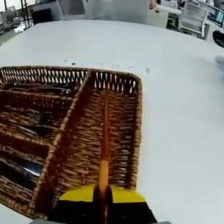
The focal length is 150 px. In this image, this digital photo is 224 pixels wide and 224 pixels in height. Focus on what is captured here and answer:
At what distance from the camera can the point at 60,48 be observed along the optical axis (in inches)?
18.10

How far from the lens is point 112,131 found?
238 mm

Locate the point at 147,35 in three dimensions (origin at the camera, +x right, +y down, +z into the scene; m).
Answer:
(0.168, -0.353, 0.609)

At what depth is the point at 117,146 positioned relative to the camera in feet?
0.723

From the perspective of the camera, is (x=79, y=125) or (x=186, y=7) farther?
(x=186, y=7)

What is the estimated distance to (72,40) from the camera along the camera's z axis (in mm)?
515

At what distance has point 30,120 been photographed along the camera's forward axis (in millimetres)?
239

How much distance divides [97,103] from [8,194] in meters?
0.219

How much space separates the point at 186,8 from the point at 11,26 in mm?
5252

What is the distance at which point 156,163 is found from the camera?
0.212 meters

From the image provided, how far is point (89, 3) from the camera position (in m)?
0.850

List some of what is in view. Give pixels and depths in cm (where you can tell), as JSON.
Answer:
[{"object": "white table", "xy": [205, 146], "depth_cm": 24.0}, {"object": "brown wicker basket", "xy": [129, 140]}, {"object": "thin brown utensil", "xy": [104, 132]}]

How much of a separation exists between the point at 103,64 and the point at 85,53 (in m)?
0.092

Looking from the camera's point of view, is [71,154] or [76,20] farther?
[76,20]

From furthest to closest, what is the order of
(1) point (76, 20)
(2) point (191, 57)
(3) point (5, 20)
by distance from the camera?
(3) point (5, 20) > (1) point (76, 20) > (2) point (191, 57)

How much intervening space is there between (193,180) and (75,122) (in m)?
0.211

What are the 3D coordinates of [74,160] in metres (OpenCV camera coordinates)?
(-0.053, 0.070, 0.198)

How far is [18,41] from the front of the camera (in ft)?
1.840
